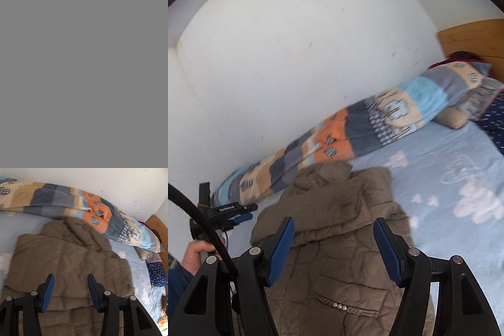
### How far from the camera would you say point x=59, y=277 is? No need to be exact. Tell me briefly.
Point x=59, y=277 has a depth from the camera of 19 centimeters.

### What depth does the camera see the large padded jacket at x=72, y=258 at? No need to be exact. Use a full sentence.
The large padded jacket at x=72, y=258 appears at a camera distance of 24 centimeters.

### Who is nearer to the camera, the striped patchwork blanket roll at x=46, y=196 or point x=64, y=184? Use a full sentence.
In this photo, of the striped patchwork blanket roll at x=46, y=196 and point x=64, y=184, the one closer to the camera is the striped patchwork blanket roll at x=46, y=196.

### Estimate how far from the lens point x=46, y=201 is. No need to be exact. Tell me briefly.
Point x=46, y=201 is at a depth of 36 centimeters.

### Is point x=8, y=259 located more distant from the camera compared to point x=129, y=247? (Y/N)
N

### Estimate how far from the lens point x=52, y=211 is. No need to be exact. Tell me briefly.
Point x=52, y=211 lies at roughly 39 centimeters from the camera.

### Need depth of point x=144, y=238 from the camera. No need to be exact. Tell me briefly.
Point x=144, y=238 is at a depth of 57 centimeters.

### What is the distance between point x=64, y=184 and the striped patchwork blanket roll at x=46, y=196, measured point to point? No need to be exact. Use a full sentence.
The distance of point x=64, y=184 from the striped patchwork blanket roll at x=46, y=196 is about 44 centimeters.

